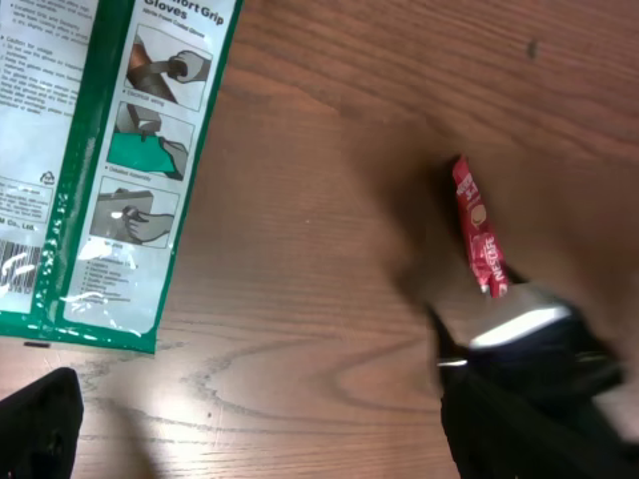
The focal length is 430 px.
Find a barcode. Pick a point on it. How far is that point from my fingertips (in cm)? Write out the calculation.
Where the fingertips would meet: at (254, 393), depth ≈ 9.5 cm
Barcode: at (5, 261), depth ≈ 26.6 cm
Ahead = object depth − fingertip depth = 26.6 − 9.5 = 17.1 cm
Right of the fingertips ≈ -15.6 cm
Down from the fingertips ≈ -2.1 cm
Straight-line distance = √(ahead² + right² + down²) = √(17.1² + (-15.6)² + (-2.1)²) = 23.2 cm
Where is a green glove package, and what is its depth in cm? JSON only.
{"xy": [103, 67], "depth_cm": 26.1}
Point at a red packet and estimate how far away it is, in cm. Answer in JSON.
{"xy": [482, 244], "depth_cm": 36.8}
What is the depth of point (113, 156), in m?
0.272
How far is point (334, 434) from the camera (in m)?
0.388
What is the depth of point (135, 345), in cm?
30.6
